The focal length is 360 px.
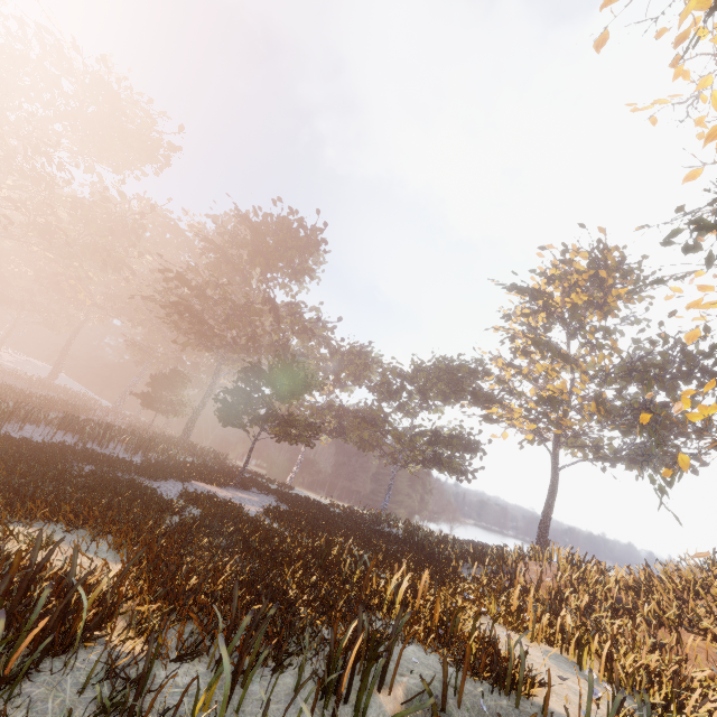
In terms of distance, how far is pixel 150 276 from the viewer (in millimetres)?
50625

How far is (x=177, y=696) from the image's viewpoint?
413cm

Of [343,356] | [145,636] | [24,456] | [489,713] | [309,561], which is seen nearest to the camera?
[145,636]

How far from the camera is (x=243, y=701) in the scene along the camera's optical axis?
14.4 feet

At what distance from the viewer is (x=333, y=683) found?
4527 mm

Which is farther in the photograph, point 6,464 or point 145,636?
point 6,464

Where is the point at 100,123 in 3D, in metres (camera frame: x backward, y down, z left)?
(-38.12, -24.96, 27.46)

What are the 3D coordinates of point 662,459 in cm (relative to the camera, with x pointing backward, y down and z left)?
(-3312, 937, -2810)

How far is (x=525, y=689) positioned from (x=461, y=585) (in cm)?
639

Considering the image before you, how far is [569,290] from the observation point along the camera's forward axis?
35.6 meters

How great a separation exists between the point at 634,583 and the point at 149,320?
5644cm

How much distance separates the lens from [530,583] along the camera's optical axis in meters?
16.5

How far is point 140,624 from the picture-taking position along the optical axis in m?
5.23

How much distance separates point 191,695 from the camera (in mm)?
4215

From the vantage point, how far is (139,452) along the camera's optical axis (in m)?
24.1

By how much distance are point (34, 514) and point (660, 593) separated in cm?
2154

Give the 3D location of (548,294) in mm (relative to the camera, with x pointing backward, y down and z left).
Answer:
(-38812, -6974, -20558)

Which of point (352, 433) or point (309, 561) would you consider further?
point (352, 433)

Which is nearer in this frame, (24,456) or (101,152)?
(24,456)

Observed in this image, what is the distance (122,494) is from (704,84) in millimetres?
27525

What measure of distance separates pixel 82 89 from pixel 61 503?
45.7 metres

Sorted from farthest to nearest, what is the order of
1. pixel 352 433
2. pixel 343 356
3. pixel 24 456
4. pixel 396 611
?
pixel 343 356
pixel 352 433
pixel 24 456
pixel 396 611

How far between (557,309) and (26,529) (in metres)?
40.8
